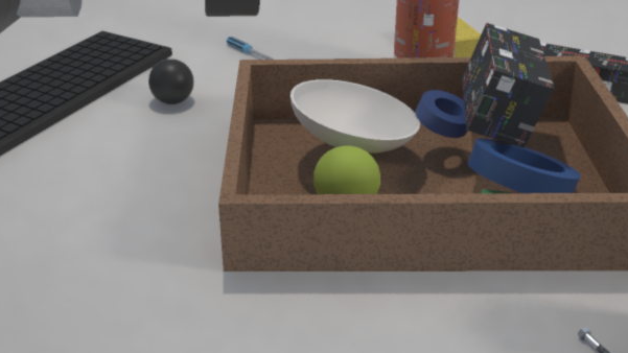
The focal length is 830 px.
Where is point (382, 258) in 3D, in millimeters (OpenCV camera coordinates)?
(62, 74, 746)

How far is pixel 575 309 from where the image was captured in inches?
28.07

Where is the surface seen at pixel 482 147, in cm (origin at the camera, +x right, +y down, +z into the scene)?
(16.4, -2.8, 81.7)

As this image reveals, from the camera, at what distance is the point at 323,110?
0.92 metres

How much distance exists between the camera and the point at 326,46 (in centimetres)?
118.3

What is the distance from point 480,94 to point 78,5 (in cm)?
45.4

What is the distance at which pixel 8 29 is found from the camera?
1242mm

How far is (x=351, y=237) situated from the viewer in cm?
73.3

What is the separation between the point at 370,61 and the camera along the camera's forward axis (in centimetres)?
96.1

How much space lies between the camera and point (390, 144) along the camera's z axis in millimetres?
829

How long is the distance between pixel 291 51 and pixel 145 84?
0.22m

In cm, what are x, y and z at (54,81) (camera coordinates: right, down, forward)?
(-33.4, -12.2, 104.8)

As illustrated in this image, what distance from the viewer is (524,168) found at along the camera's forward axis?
2.578 ft

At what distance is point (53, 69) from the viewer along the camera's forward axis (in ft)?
3.55

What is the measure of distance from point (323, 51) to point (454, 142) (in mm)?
299
